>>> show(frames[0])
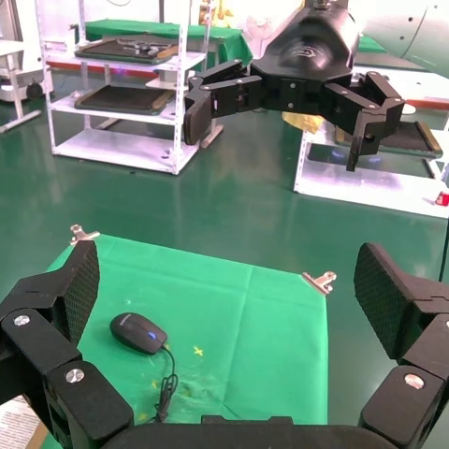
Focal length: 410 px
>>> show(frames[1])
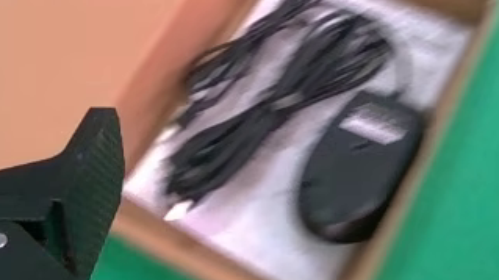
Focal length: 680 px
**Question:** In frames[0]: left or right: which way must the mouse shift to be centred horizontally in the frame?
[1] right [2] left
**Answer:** [1] right

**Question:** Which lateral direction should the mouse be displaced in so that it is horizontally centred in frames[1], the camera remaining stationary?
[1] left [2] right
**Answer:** [1] left

